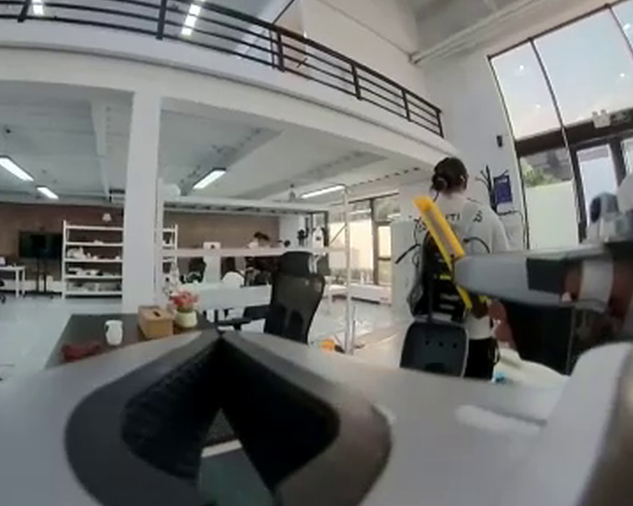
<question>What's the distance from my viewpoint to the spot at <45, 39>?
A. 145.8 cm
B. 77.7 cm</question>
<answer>B</answer>
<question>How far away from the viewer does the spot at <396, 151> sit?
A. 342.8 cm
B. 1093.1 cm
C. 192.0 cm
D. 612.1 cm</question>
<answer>A</answer>
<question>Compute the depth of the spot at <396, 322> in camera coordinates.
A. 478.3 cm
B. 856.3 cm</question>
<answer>A</answer>
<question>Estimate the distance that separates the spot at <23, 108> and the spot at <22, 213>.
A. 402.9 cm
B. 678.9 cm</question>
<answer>A</answer>
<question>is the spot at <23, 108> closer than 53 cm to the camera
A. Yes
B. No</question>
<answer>B</answer>
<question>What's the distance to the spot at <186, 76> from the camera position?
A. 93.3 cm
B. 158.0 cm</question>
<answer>B</answer>
